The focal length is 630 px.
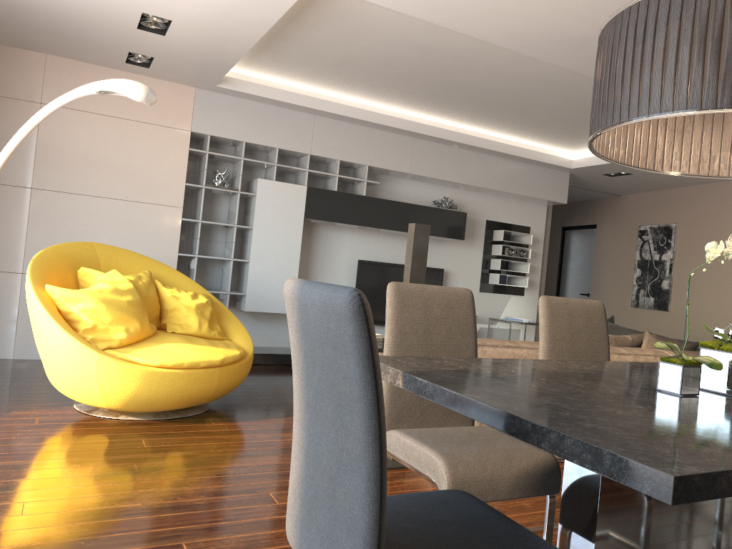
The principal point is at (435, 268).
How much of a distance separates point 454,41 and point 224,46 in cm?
166

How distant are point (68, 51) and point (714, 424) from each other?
5.51 m

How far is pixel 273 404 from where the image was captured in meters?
4.41

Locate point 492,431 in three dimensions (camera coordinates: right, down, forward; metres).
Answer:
(0.19, 0.56, 2.15)

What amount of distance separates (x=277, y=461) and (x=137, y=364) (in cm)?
99

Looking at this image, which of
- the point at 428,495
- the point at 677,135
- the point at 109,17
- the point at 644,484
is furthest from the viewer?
the point at 109,17

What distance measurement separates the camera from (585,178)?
832 cm

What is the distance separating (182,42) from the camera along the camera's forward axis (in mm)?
4530

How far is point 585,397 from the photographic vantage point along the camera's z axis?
140 cm

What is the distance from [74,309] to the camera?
3485 mm

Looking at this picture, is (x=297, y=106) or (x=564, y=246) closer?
(x=297, y=106)

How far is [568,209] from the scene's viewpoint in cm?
1074

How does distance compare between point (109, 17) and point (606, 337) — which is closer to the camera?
point (606, 337)

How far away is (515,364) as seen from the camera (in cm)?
185

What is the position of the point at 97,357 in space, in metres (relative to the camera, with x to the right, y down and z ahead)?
(-1.77, 0.47, 3.30)

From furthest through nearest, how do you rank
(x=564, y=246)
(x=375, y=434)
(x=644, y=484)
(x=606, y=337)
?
1. (x=564, y=246)
2. (x=606, y=337)
3. (x=375, y=434)
4. (x=644, y=484)

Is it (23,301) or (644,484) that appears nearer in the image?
(644,484)

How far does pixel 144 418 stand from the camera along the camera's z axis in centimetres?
366

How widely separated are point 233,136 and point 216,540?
14.5ft

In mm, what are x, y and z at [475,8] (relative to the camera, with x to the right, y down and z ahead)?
(223, -1440, 3491)

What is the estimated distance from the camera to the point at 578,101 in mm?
5631

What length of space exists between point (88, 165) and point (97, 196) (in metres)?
0.46

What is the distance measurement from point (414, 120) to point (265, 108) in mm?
1574
